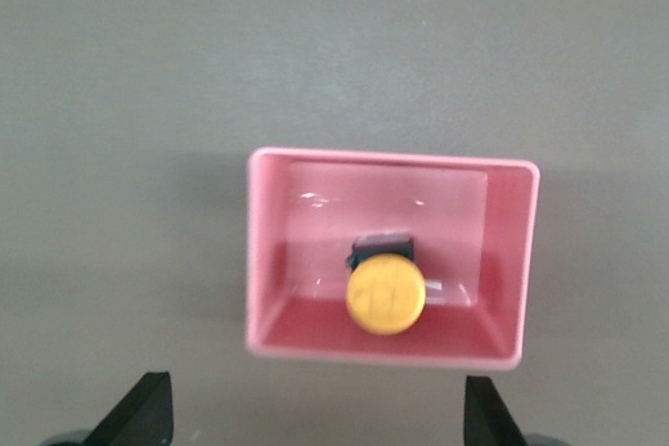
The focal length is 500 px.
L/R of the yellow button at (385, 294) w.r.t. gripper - Right
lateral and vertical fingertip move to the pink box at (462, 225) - Right: 0.081 meters, then up: 0.030 meters
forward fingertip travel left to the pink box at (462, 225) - 0.160 meters
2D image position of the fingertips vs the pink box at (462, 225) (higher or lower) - Lower
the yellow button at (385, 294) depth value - 0.245 meters
